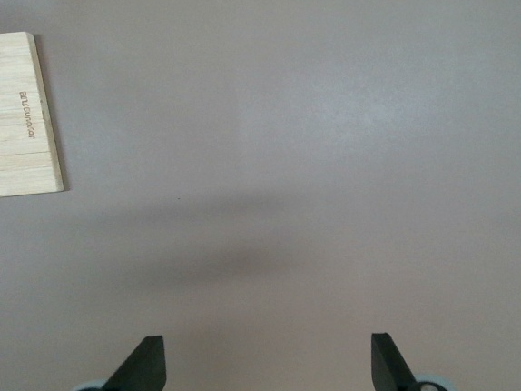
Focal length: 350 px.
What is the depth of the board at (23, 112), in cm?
50.9
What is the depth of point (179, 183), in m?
0.56
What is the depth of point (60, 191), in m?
0.56
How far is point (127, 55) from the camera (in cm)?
52.9
